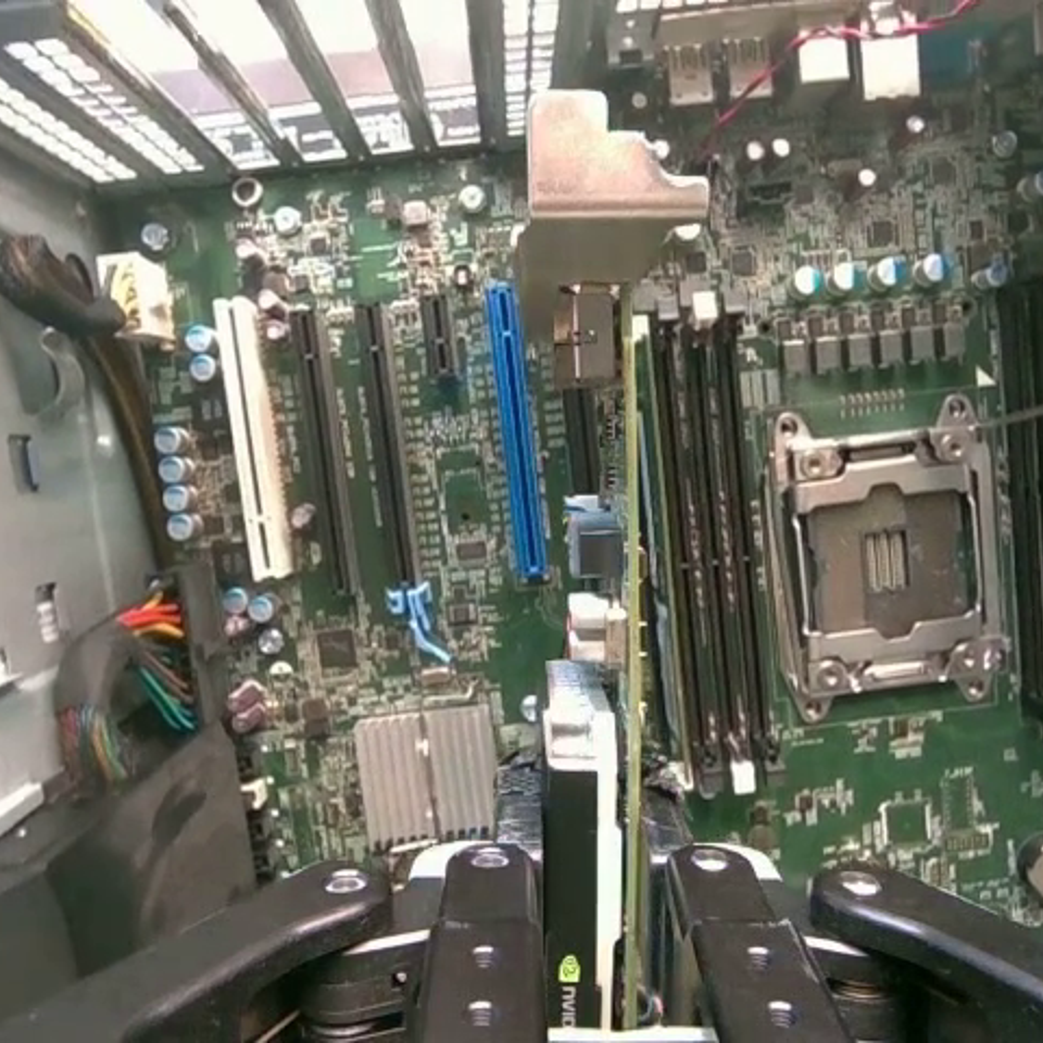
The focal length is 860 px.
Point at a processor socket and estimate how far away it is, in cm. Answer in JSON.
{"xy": [885, 585], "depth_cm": 28.1}
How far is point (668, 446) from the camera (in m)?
0.27
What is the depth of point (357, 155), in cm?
25.7
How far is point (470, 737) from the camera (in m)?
0.28
